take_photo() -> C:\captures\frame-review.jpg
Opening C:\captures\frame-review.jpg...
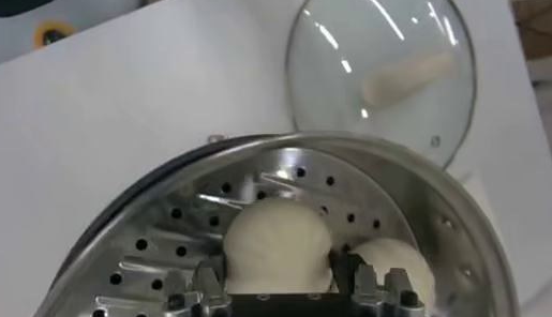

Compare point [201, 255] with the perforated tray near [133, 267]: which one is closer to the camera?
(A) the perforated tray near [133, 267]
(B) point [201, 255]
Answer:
(A) the perforated tray near [133, 267]
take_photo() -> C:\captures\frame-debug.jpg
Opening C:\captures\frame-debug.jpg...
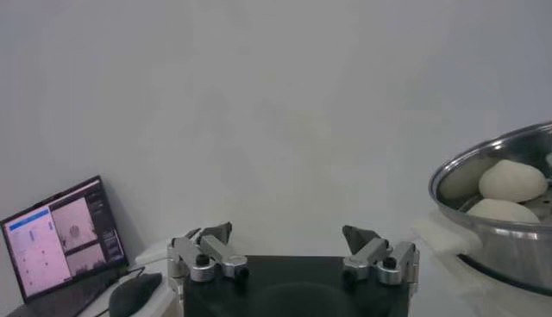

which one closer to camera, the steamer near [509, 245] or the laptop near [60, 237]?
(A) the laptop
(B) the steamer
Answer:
(B) the steamer
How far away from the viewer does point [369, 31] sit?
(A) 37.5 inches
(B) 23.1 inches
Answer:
(B) 23.1 inches
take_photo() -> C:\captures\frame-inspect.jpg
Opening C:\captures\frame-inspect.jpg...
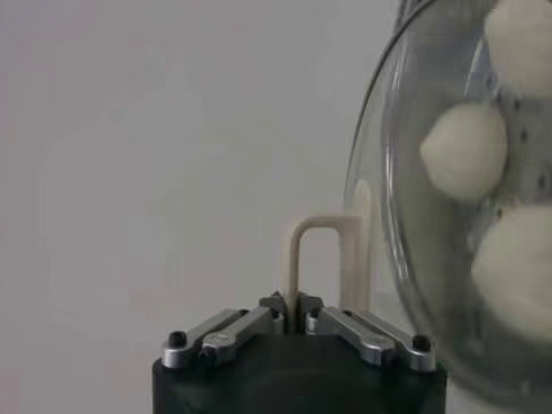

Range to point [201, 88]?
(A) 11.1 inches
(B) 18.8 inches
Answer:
(B) 18.8 inches
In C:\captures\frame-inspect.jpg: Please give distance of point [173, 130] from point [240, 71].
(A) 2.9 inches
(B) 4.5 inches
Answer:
(B) 4.5 inches
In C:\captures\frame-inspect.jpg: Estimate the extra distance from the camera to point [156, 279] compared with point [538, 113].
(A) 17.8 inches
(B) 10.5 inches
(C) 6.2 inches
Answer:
(B) 10.5 inches
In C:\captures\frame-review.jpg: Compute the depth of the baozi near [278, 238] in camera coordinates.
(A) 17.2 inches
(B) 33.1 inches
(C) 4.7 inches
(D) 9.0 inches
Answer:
(D) 9.0 inches
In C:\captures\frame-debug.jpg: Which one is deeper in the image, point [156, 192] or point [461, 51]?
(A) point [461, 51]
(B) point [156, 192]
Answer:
(B) point [156, 192]
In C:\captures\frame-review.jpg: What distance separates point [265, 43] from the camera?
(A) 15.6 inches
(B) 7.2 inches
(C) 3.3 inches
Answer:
(A) 15.6 inches
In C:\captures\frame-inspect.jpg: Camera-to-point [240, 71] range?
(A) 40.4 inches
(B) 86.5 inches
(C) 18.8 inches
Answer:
(C) 18.8 inches
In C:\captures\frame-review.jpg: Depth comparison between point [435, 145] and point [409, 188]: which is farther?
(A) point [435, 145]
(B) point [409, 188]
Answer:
(A) point [435, 145]
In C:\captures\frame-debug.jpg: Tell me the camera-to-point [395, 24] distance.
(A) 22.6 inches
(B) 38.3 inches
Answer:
(A) 22.6 inches
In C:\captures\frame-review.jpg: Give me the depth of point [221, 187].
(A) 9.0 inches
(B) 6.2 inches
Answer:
(A) 9.0 inches
